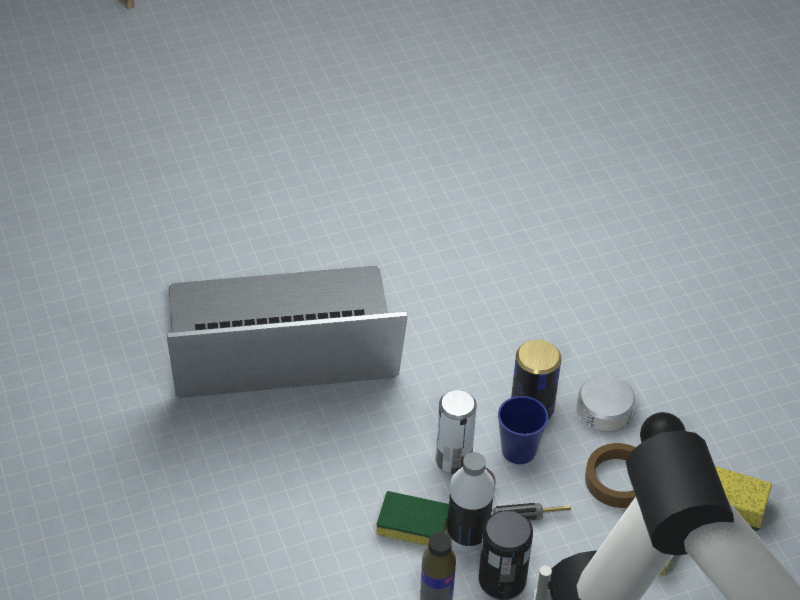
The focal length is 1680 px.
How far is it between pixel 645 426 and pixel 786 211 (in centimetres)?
58.3

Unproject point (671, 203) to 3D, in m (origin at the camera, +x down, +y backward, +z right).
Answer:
(-0.162, -2.820, 0.455)

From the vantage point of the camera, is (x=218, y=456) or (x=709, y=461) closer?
(x=709, y=461)

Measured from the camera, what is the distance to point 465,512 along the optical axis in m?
2.273

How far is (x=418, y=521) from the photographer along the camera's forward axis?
234.2cm

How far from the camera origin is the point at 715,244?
2757 millimetres

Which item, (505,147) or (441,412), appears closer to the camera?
(441,412)

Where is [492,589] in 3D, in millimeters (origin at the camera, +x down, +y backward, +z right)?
(392, -2276, 125)

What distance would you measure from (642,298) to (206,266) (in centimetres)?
69.8

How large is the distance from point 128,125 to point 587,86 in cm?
81.8

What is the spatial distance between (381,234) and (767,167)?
0.684 metres

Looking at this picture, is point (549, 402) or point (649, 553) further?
point (549, 402)

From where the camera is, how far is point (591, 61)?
10.061 feet

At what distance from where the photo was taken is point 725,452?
246.8cm

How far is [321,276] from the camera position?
2.673 m

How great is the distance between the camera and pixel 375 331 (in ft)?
7.844

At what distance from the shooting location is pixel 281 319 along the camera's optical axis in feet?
8.558
